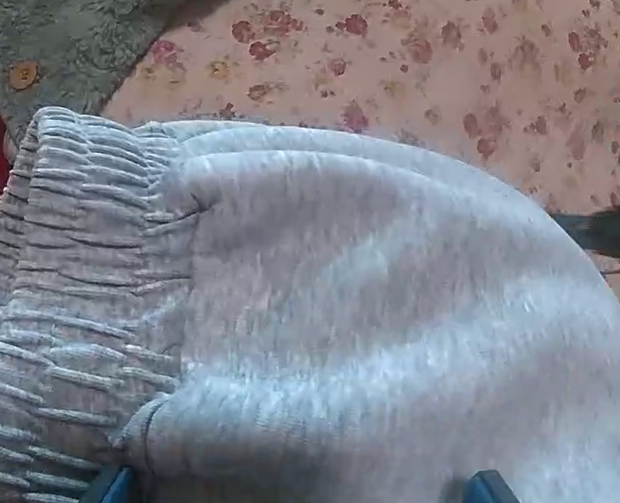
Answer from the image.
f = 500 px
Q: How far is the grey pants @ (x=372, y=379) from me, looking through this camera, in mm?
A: 115 mm
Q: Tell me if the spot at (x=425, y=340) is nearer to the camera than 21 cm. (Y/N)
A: Y
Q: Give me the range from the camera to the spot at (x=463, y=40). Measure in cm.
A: 51.0 cm
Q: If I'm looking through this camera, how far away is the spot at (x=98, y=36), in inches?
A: 15.1 in
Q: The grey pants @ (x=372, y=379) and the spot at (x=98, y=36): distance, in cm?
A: 40.3 cm
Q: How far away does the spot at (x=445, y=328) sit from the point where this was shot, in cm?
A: 13.1 cm
